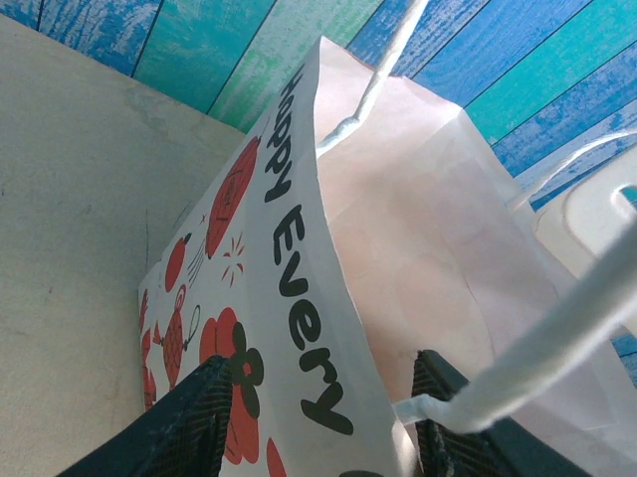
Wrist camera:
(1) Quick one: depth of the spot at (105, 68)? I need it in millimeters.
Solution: It's about 422 millimeters away.
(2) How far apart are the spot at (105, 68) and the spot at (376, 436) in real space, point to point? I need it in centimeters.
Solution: ~47.6 centimeters
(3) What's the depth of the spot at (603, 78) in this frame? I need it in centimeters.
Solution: Somewhere near 50.9 centimeters.
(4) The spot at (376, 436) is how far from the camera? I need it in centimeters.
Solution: Depth: 9.0 centimeters.
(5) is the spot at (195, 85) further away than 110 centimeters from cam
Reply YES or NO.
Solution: NO
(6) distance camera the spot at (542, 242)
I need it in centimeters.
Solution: Close to 18.5 centimeters.
